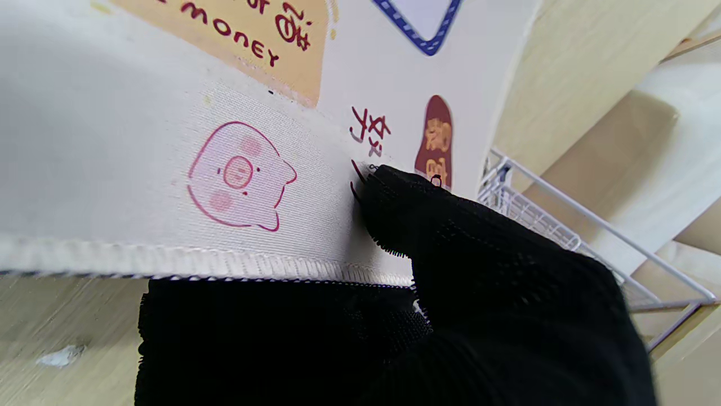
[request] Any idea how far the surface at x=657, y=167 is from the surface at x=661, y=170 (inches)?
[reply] Around 0.2 in, point to point.
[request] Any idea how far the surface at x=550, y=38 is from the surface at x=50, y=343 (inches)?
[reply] Around 12.9 in, point to point.
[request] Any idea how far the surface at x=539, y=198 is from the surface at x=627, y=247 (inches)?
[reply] Around 4.8 in, point to point.
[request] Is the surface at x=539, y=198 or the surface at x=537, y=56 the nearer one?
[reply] That would be the surface at x=537, y=56.
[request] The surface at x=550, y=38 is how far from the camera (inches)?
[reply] About 8.5 in from the camera.
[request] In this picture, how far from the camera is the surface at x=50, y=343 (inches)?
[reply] Looks like 4.8 in.
